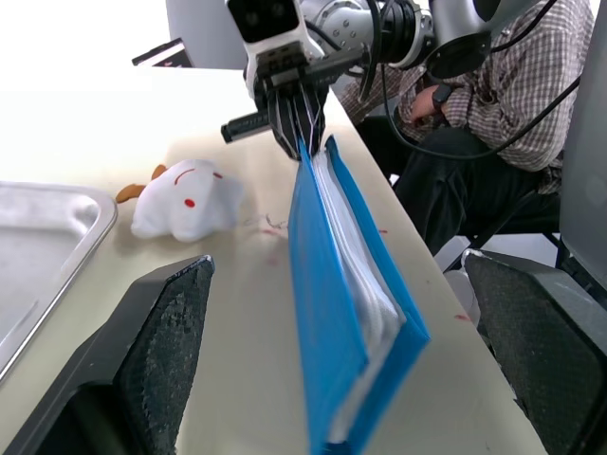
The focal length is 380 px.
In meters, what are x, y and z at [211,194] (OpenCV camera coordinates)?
(-0.066, -0.023, 0.266)

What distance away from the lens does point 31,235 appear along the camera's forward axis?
0.280 meters

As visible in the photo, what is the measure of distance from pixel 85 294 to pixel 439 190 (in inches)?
28.83

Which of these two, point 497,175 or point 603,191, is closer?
point 603,191

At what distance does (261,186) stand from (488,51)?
25.7cm

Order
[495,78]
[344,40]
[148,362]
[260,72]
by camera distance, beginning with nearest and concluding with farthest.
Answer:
1. [148,362]
2. [260,72]
3. [344,40]
4. [495,78]

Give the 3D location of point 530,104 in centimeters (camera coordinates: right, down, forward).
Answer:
(47.8, -25.7, 77.3)

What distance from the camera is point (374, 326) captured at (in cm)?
11.6

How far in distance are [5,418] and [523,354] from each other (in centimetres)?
21.7

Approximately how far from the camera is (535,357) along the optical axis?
0.072 metres

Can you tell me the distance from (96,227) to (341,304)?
0.205 m

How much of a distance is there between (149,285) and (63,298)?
0.189m

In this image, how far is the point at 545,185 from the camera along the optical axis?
0.919 metres

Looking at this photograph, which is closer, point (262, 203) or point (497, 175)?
point (262, 203)

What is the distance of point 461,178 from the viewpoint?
2.687 ft

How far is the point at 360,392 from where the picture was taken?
0.400 ft

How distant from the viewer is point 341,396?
0.405 ft

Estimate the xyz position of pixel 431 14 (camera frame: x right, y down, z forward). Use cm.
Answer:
(11.9, -19.9, 34.4)

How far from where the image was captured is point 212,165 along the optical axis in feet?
0.944

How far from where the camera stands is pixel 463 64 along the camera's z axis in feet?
1.180

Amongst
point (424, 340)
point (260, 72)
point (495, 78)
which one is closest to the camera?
point (424, 340)

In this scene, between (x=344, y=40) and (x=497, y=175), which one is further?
(x=497, y=175)

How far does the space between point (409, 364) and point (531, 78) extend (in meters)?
0.860
